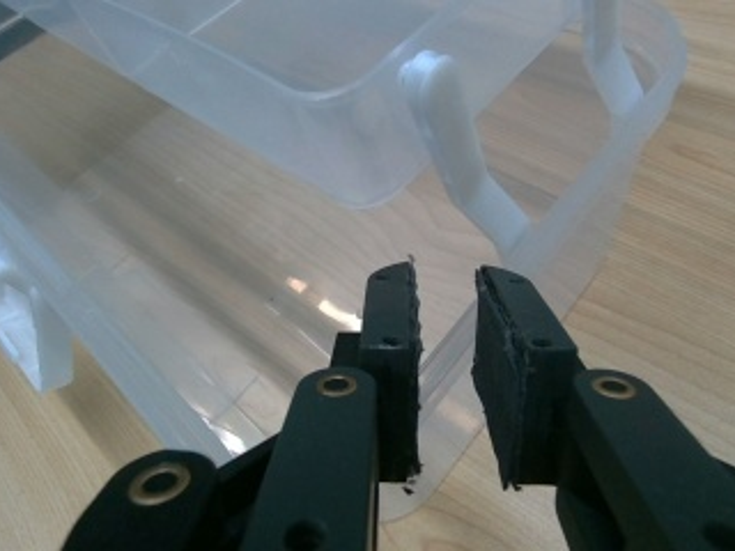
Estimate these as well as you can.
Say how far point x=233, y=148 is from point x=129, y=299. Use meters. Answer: 0.116 m or so.
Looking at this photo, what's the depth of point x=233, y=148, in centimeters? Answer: Somewhere near 32.7 cm.
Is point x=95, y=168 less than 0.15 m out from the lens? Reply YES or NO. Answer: NO
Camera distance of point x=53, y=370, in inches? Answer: Its depth is about 7.4 in.
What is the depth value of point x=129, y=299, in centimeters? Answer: I'd estimate 27.5 cm.
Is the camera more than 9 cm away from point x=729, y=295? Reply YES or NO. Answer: YES
